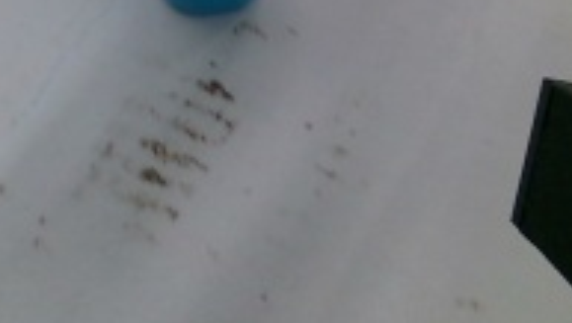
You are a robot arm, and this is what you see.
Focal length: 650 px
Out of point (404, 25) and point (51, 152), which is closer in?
point (51, 152)
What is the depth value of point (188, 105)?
25.7 centimetres
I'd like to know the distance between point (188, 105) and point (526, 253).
13.3 centimetres
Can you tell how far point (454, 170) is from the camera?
26.1 centimetres
